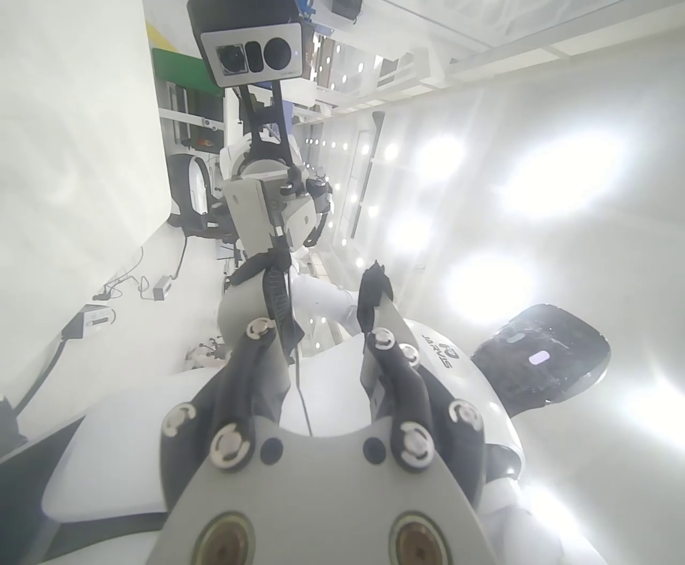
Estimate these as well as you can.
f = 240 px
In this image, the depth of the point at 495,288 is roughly 398.2 cm.
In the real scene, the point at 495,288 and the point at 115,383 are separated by 487.1 cm, point to point.
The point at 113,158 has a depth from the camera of 40.3 cm.
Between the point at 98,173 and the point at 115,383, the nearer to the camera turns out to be the point at 98,173.
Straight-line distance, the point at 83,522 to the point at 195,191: 249.8 cm.
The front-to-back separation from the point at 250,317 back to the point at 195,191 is 214.2 cm.
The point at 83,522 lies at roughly 25.0 cm from the camera.
